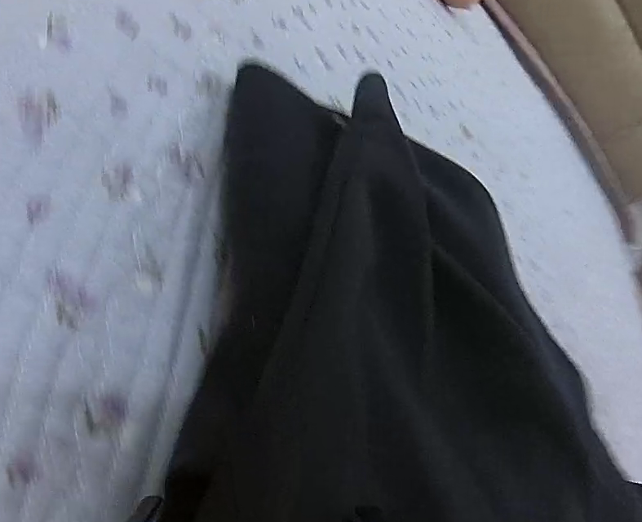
How far is point 577,212 from me, looking through this camera? Give it in cm. Tell me briefly. 111.8 cm from the camera.
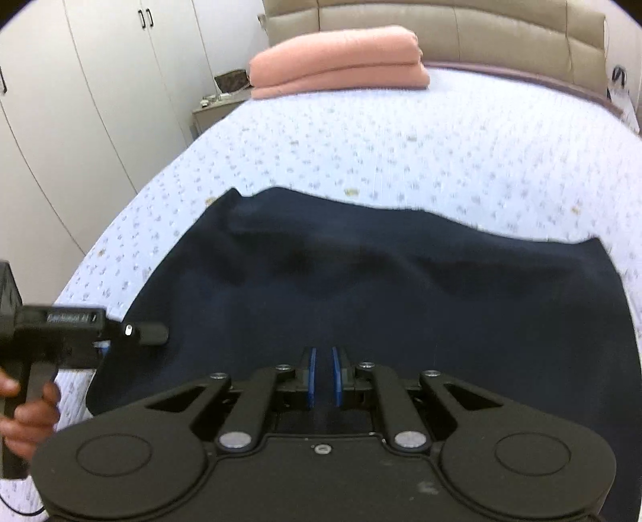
How far is point 242,60 from me, looking through this camera? Give it in cm. Tell me briefly. 147.0 cm from the camera.
